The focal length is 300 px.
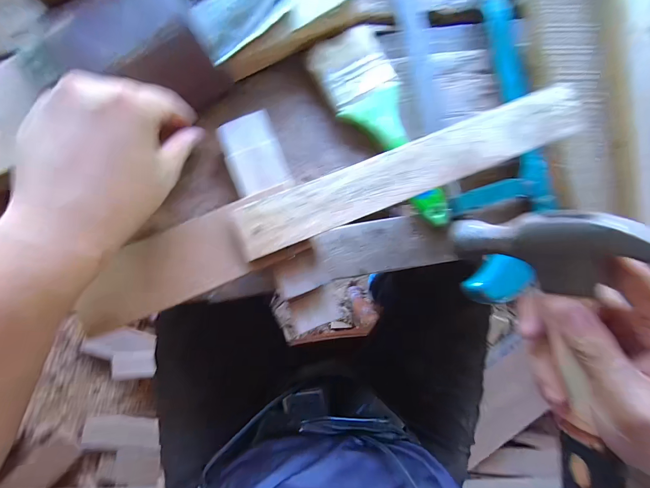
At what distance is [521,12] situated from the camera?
28.1 centimetres

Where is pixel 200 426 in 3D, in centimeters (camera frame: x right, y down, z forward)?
(-16.4, 24.0, 39.8)

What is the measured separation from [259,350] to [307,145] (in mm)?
317

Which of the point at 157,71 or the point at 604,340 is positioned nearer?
the point at 604,340

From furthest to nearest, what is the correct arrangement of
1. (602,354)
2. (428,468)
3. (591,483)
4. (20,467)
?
(20,467) → (428,468) → (591,483) → (602,354)

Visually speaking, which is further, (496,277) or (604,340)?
(496,277)

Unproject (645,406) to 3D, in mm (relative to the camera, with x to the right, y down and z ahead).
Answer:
(168, 85, 159)

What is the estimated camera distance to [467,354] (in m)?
0.453

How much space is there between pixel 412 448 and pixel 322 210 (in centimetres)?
32.1

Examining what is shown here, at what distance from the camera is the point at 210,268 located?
0.232m

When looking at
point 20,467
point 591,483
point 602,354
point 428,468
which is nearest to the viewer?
point 602,354

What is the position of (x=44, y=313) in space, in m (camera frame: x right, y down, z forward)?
(-0.157, 0.039, 0.170)

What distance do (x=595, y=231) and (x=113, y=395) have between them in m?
1.258

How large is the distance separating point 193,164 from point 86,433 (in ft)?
3.658

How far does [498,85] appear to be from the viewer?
28.2 centimetres

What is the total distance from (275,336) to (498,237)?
360 millimetres

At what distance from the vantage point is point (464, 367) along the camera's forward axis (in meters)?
0.453

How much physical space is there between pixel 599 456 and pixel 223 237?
29.6cm

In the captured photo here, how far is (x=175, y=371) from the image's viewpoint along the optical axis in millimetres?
429

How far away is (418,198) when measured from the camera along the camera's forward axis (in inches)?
10.76

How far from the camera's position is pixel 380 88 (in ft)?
0.889

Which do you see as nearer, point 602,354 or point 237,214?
point 602,354

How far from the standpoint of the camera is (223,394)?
420 mm
